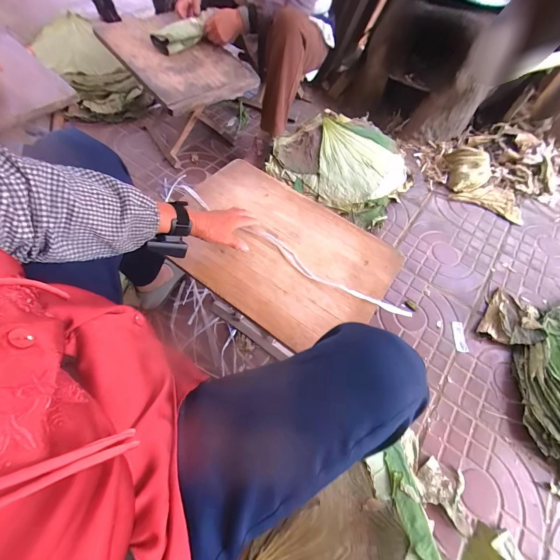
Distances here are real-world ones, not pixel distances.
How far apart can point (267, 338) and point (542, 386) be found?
715 millimetres

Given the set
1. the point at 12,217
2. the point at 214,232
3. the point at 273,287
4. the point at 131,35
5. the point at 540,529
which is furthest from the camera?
the point at 131,35

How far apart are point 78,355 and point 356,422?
267 millimetres

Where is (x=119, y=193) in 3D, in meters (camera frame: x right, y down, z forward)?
(-0.219, -0.117, 0.370)

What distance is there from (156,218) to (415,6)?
3.681 ft

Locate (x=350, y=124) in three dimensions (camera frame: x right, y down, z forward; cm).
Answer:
(26.5, -58.5, 102.4)

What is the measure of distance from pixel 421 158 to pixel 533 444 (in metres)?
1.067

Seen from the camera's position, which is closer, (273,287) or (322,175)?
(273,287)

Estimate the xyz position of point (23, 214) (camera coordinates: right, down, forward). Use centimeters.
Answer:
(-26.9, -6.8, 28.5)

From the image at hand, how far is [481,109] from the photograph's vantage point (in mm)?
1222

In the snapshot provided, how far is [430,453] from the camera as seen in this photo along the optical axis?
0.653 metres

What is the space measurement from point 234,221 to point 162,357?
30.0 centimetres

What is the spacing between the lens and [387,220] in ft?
3.308

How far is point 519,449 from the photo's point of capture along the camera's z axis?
67.1 centimetres

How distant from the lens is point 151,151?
1096 millimetres

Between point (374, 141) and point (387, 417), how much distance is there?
102.0cm

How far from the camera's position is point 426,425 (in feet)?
2.246

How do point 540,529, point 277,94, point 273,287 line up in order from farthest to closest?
point 277,94 → point 540,529 → point 273,287

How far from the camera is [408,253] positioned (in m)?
0.961

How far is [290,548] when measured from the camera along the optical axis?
0.500m

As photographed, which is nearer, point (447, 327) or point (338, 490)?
point (338, 490)

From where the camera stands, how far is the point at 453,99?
1.067 meters

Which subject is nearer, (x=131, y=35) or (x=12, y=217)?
(x=12, y=217)
